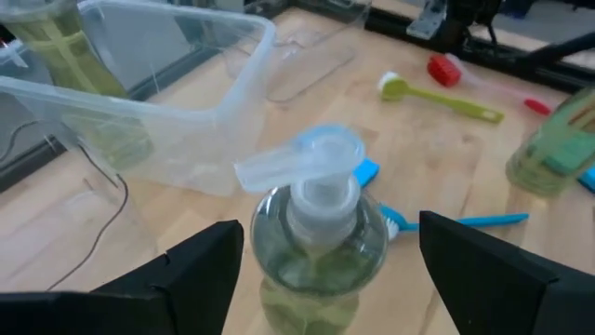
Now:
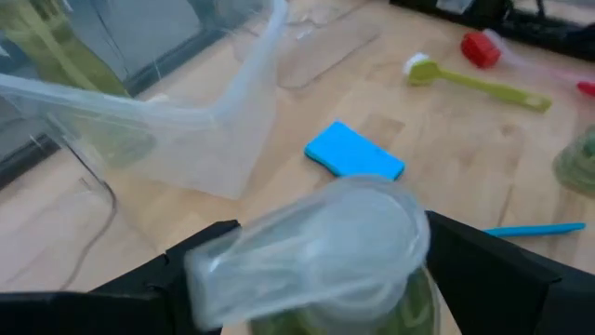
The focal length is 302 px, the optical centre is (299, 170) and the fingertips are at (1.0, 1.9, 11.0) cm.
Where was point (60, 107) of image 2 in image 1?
[70, 109]
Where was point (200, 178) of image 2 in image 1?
[196, 178]
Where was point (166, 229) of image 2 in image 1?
[166, 224]
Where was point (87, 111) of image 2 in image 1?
[94, 111]
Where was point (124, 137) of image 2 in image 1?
[124, 141]
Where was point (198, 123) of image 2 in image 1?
[200, 121]
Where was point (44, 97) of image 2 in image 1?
[56, 99]
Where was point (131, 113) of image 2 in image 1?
[136, 114]
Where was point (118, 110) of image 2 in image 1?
[124, 111]
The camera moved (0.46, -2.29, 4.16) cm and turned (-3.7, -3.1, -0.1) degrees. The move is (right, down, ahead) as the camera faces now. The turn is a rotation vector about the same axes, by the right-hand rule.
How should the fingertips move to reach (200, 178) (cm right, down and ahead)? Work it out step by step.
In image 1: (196, 178)
Lens distortion: small
Without the rotation = (196, 178) rotated by (3.7, 3.1, 0.1) degrees = (214, 158)
Parallax in y = 158 - 178 = -20 px
Pixels from centre = 158 - 170 = -12 px
Depth = (focal length * move down - pixels from centre * move ahead) / parallax = (302 * (-2.29) - (-12) * 4.16) / (-20) = (-691.58 - (-49.92)) / (-20) = -641.66 / (-20) = 32.1 cm
Right of the camera = (x - centre x) * depth / focal length = (200 - 299) * 32.1 / 302 = -10.5 cm
Down from the camera = (y - centre y) * depth / focal length = (178 - 170) * 32.1 / 302 = 0.9 cm
Offset = (right, down, depth) - fingertips = (-10.5, 0.9, 32.1) - (1.0, 1.9, 11.0) = (-11.5, -1.0, 21.1) cm
Between the fingers? no
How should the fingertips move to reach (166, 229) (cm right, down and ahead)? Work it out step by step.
In image 1: (166, 224)
Lens distortion: small
Without the rotation = (166, 224) rotated by (3.7, 3.1, 0.1) degrees = (186, 203)
Parallax in y = 203 - 229 = -26 px
Pixels from centre = 203 - 170 = 33 px
Depth = (focal length * move down - pixels from centre * move ahead) / parallax = (302 * (-2.29) - 33 * 4.16) / (-26) = (-691.58 - 137.28) / (-26) = -828.86 / (-26) = 31.9 cm
Right of the camera = (x - centre x) * depth / focal length = (166 - 299) * 31.9 / 302 = -14.0 cm
Down from the camera = (y - centre y) * depth / focal length = (229 - 170) * 31.9 / 302 = 6.2 cm
Offset = (right, down, depth) - fingertips = (-14.0, 6.2, 31.9) - (1.0, 1.9, 11.0) = (-15.0, 4.3, 20.9) cm
Between the fingers? no
